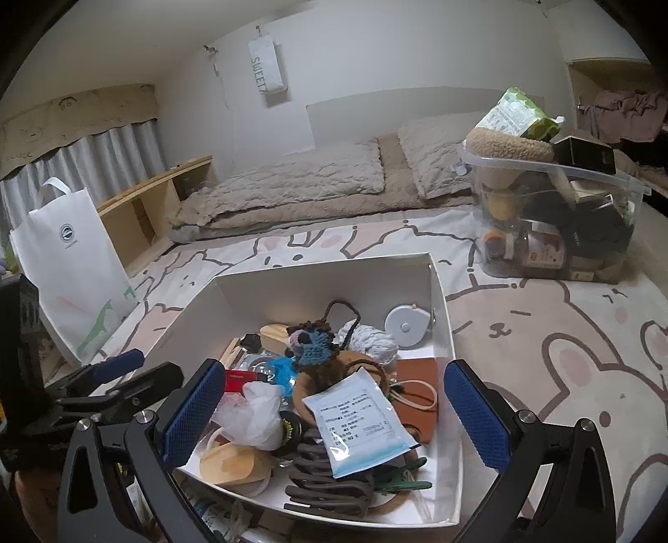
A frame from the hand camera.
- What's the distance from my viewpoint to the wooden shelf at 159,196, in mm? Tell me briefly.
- About 892 mm from the camera.
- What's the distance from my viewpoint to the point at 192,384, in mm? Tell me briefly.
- About 82 mm from the camera.
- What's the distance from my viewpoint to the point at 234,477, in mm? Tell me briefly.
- About 167 mm from the camera.
